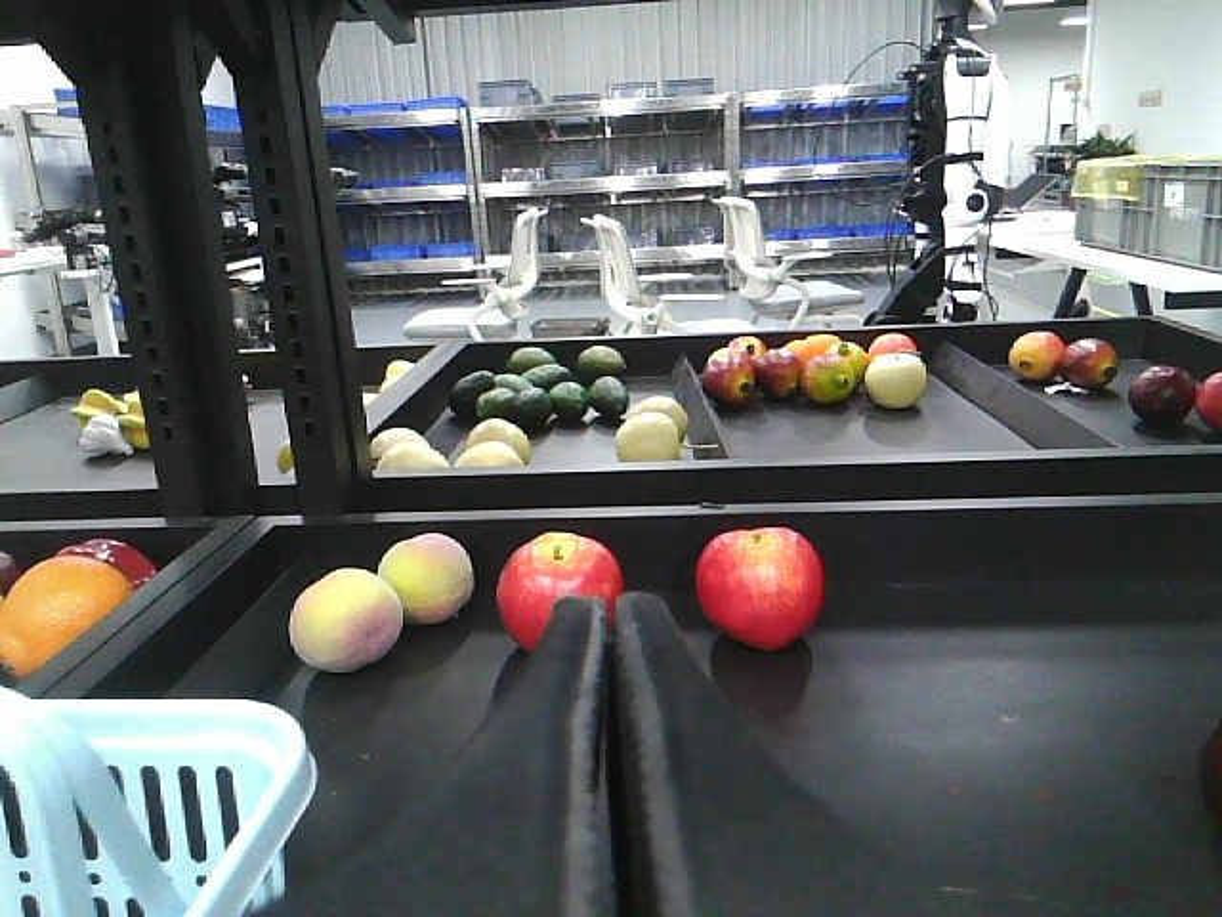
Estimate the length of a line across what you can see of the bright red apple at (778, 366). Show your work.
Physical size ≈ 7.4 cm
Opposite edges: (778, 348), (778, 396)
Apparent size = 396 - 348 = 48 px
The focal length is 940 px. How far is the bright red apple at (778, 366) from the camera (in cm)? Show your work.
Depth = focal length × physical size / apparent size = 940 × 7.4 / 48 = 144.9 cm
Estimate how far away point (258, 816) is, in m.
0.33
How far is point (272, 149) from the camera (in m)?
0.80
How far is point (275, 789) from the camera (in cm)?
35.0
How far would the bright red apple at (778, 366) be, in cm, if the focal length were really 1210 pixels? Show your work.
Depth = focal length × physical size / apparent size = 1210 × 7.4 / 48 = 186.5 cm
